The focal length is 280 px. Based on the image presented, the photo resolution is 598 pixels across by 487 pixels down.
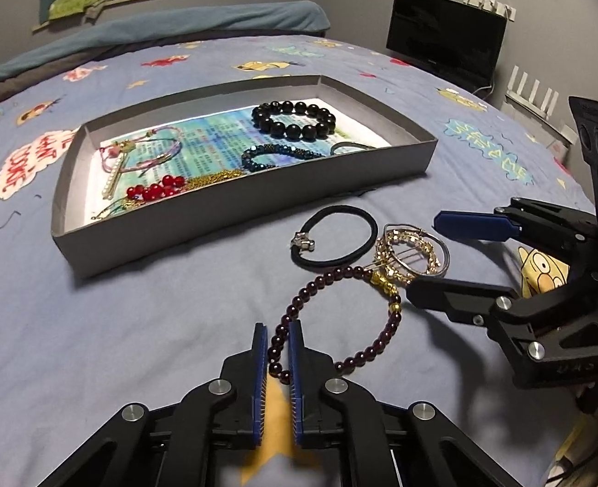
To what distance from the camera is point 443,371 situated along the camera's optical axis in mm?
114

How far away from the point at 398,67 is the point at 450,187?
66.3cm

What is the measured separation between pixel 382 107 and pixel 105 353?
1.016 ft

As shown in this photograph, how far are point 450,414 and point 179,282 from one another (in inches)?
5.90

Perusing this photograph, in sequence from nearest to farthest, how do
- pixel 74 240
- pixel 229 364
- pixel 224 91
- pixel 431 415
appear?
pixel 431 415, pixel 229 364, pixel 74 240, pixel 224 91

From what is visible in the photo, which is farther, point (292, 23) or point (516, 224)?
point (292, 23)

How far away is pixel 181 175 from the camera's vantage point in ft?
0.66

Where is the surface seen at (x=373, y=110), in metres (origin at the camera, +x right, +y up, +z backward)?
(0.082, 0.143, -0.276)

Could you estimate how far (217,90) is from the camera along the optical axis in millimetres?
273

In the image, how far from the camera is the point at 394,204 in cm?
19.6

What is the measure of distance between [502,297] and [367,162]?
12.8 cm

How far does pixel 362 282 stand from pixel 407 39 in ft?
5.85

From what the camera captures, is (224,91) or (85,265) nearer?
(85,265)

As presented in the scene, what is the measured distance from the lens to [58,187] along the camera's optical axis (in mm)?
139

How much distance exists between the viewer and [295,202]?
0.590ft

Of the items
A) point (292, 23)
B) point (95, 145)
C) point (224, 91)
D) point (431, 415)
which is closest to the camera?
point (431, 415)

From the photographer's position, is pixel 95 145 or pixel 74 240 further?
pixel 95 145

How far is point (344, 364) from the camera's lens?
0.11 meters

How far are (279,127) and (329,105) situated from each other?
114mm

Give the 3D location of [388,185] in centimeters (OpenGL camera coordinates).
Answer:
(7.0, 4.6, -21.3)

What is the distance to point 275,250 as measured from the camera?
0.16 metres

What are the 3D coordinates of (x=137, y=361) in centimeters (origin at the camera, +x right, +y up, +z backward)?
(-7.1, -5.2, -10.3)

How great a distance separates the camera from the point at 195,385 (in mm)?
101
